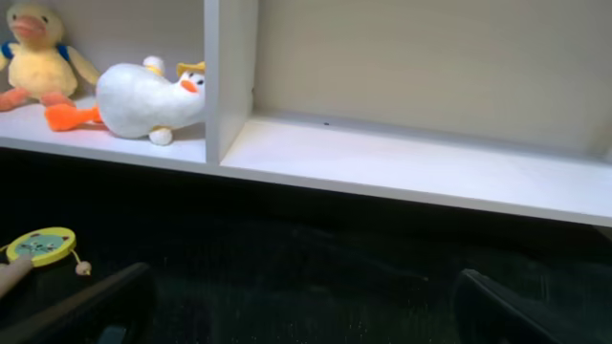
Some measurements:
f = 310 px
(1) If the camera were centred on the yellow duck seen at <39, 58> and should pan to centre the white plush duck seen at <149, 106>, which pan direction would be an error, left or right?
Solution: left
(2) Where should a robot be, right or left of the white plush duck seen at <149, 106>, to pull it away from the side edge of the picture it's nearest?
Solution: right
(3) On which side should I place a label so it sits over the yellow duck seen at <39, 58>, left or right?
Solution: left
